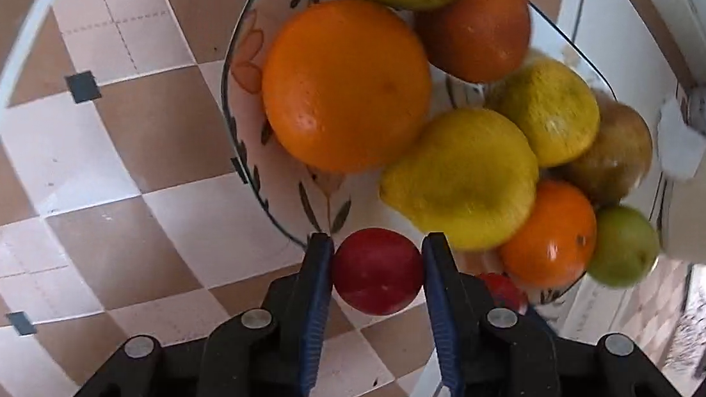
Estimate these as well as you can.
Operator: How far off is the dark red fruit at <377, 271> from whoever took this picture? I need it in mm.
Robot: 112 mm.
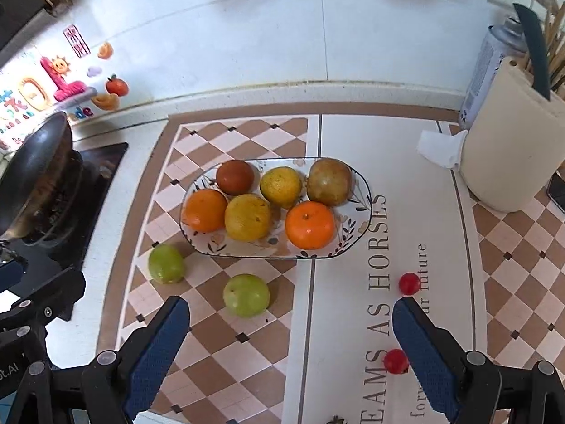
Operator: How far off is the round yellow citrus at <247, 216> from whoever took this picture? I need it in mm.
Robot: 345 mm.
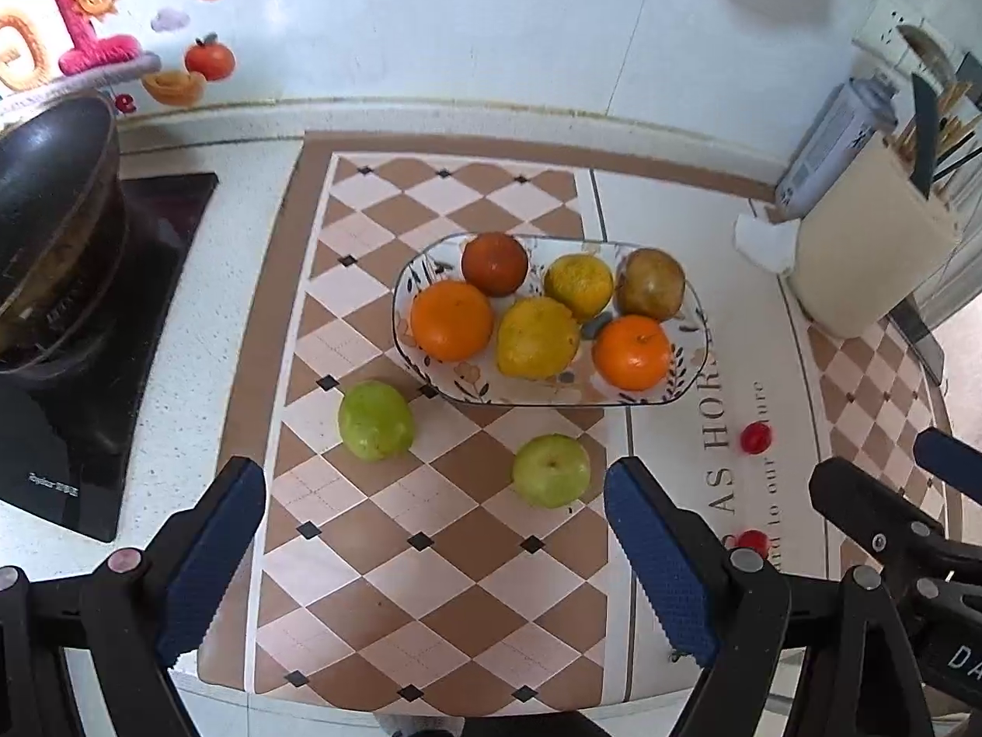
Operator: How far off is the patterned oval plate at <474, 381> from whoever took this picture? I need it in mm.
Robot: 375 mm.
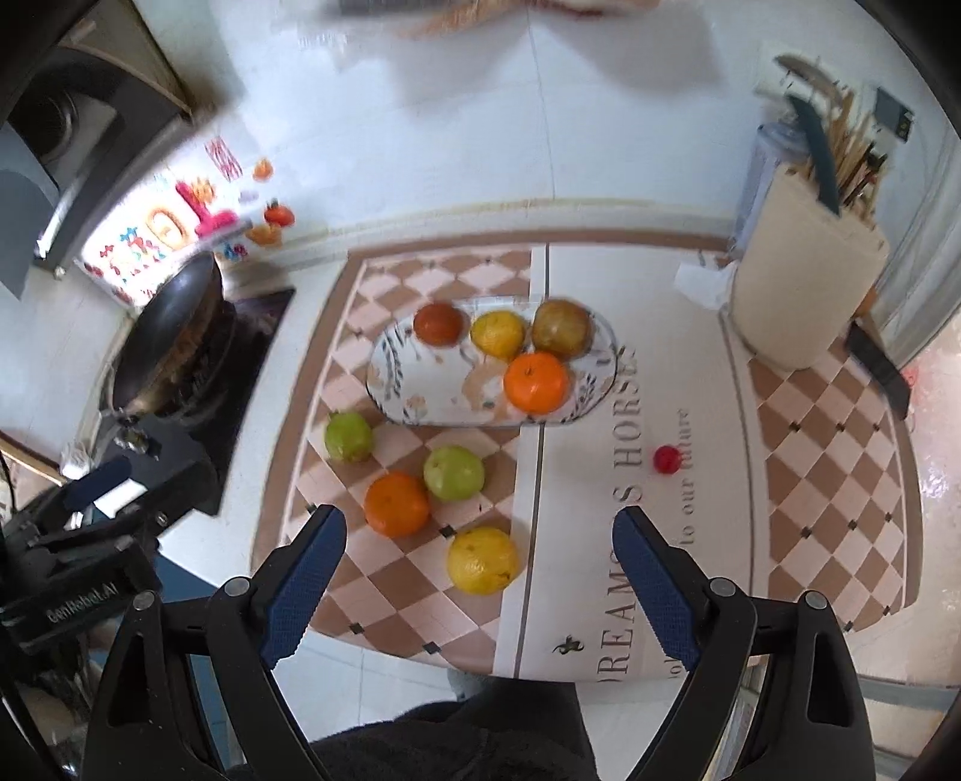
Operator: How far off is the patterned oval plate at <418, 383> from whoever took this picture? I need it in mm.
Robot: 423 mm.
